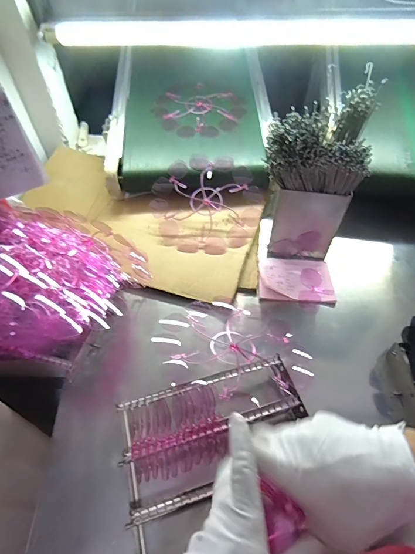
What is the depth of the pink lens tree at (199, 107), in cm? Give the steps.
Endpoints: (152, 110), (247, 110)
Actual size ≈ 28.8 cm
Size in the image = 247 − 152 = 95 px
Focal length ≈ 330 px
Depth = focal length × actual size ÷ size in the image = 330 × 28.8 ÷ 95 = 100.0 cm
